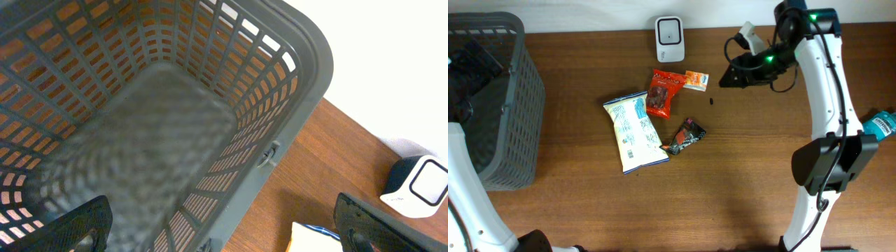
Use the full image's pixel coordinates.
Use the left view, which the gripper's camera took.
do i go right to grab the grey basket at (x=294, y=105)?

yes

With 4 inches more along my pointing direction, would I still be short of the grey basket at (x=294, y=105)?

yes

